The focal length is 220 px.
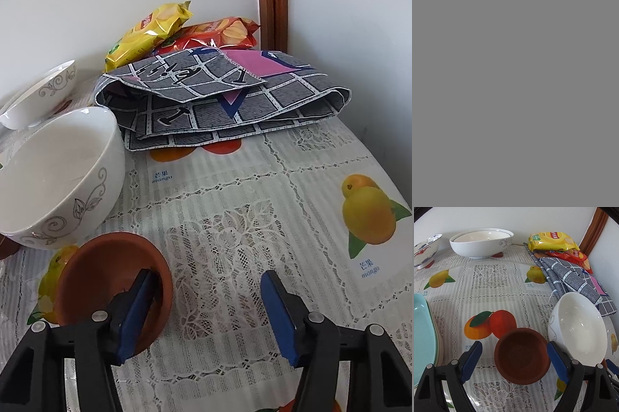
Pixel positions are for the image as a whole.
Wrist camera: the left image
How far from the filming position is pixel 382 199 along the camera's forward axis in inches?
5.55

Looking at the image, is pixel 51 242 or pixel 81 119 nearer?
pixel 51 242

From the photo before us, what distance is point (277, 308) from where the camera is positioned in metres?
0.085

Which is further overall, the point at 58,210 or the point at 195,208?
the point at 195,208

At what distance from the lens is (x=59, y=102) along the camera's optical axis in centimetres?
30.4

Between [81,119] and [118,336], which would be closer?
[118,336]

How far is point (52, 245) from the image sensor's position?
0.373 feet

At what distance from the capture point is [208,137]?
0.617ft

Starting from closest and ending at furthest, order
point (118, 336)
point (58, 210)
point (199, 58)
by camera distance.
point (118, 336) < point (58, 210) < point (199, 58)

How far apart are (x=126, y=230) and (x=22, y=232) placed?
7.7 cm

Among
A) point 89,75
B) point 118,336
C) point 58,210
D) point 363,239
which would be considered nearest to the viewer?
point 118,336

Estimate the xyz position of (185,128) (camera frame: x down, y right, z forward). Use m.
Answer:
(-0.066, -0.018, 0.178)

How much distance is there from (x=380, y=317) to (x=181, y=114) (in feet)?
0.751

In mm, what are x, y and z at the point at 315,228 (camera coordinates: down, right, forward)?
(15, 76, 137)

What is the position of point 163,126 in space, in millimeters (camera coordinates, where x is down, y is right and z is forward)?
(-69, -37, 180)

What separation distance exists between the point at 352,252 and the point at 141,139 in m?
0.190

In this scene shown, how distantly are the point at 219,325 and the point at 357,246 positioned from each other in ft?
0.350

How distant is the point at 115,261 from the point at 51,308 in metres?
0.075

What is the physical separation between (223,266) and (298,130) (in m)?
0.151

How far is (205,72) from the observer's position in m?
0.228

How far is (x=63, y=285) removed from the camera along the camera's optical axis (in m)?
0.101

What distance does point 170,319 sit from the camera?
0.374 ft

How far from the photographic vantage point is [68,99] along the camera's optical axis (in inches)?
13.51
